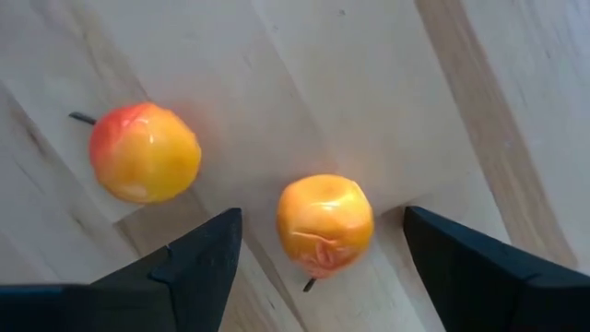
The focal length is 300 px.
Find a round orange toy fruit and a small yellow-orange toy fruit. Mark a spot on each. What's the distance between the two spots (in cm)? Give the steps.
Round orange toy fruit: at (144, 146), depth ≈ 8.3 cm
Small yellow-orange toy fruit: at (324, 215), depth ≈ 8.8 cm
Gap in the image plane ≈ 5.4 cm
Depth gap = 8.8 − 8.3 = 0.5 cm
Total distance = √(gap in the image plane² + depth gap²) = √(5.4² + 0.5²) = 5.4 cm
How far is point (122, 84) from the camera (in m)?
0.102
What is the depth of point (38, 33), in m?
0.099
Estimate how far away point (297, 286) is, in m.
0.121
